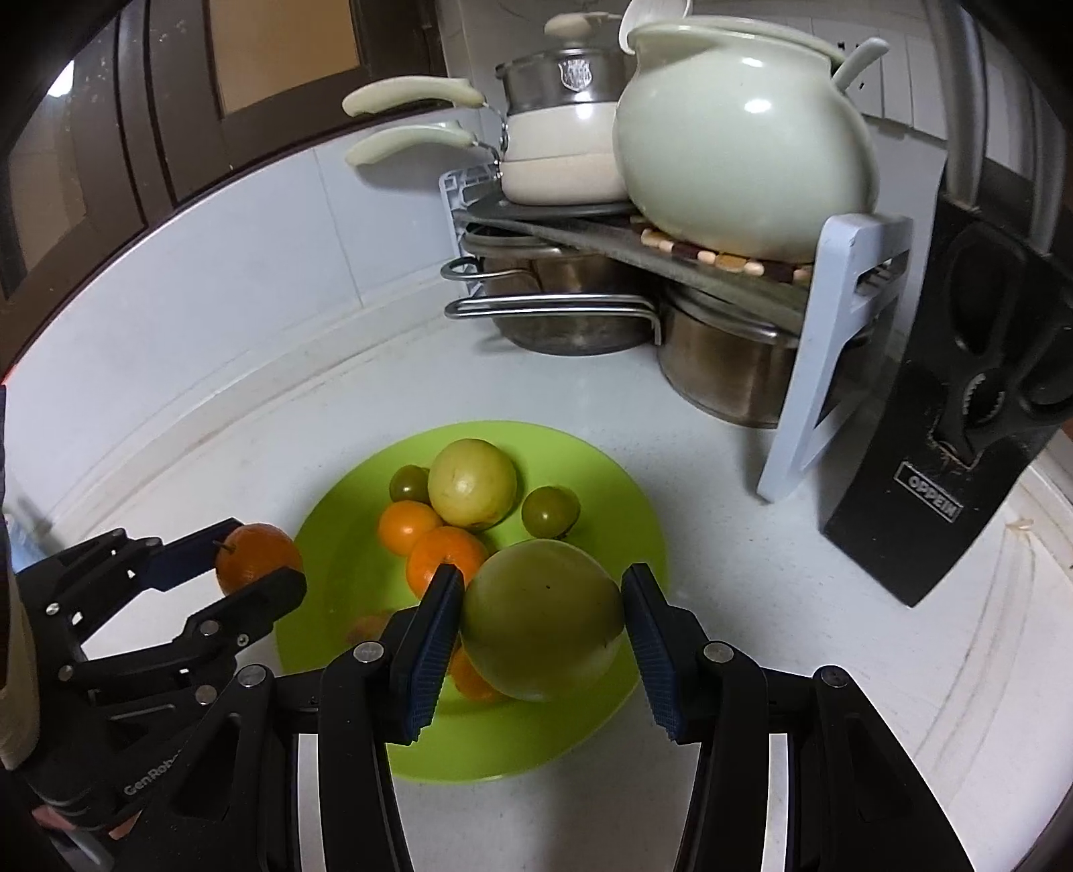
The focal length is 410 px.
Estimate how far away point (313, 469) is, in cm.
30.4
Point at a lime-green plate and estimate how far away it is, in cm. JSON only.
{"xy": [624, 510], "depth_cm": 21.8}
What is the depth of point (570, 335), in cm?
34.3
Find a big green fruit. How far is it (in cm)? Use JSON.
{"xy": [542, 621], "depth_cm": 9.5}
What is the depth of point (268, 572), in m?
0.132
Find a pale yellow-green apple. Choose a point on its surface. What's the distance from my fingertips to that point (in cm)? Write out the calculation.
Where the fingertips would meet: pixel (546, 574), depth: about 12.9 cm
Pale yellow-green apple: pixel (472, 481), depth: about 21.0 cm
Ahead = object depth - fingertip depth = 21.0 - 12.9 = 8.1 cm
Right of the fingertips: about -3.7 cm
Down from the fingertips: about -2.6 cm
Straight-line distance = sqrt(ahead^2 + right^2 + down^2) = sqrt(8.1^2 + (-3.7)^2 + (-2.6)^2) = 9.3 cm
